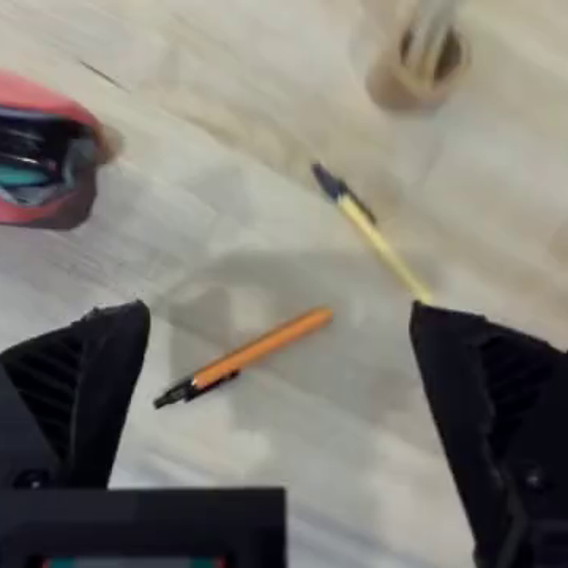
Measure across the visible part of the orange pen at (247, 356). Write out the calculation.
Real size ≈ 14.4 cm
Endpoints: (157, 406), (332, 311)
Size in pixels = √((332 − 157)² + (406 − 311)²) = 199 px
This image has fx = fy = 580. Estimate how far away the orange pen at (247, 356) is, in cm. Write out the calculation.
Depth = focal length × real size / size in pixels = 580 × 14.4 / 199 = 42.0 cm
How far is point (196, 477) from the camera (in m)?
0.425
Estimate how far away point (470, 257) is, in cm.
44.9
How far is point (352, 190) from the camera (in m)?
0.436
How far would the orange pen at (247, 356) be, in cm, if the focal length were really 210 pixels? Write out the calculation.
Depth = focal length × real size / size in pixels = 210 × 14.4 / 199 = 15.2 cm
